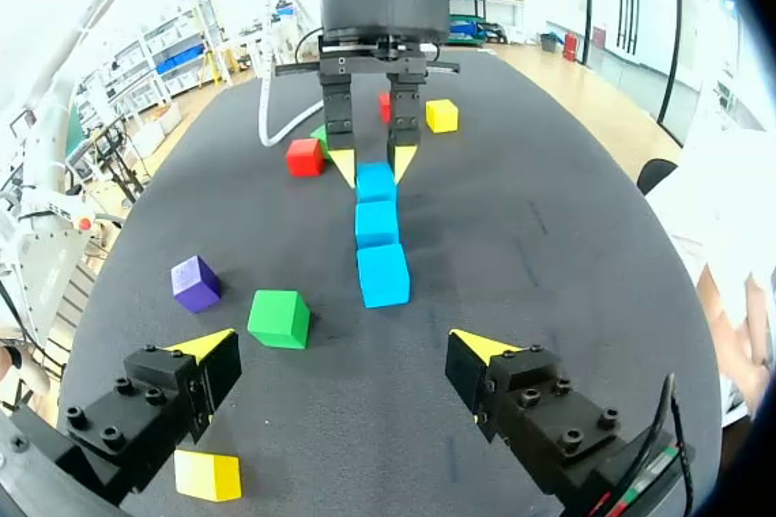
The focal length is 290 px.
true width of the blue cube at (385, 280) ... 3.0 cm
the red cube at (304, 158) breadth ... 3.8 cm
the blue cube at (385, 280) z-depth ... 17.2 cm
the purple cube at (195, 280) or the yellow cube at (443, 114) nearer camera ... the purple cube
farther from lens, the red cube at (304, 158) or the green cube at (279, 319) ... the red cube
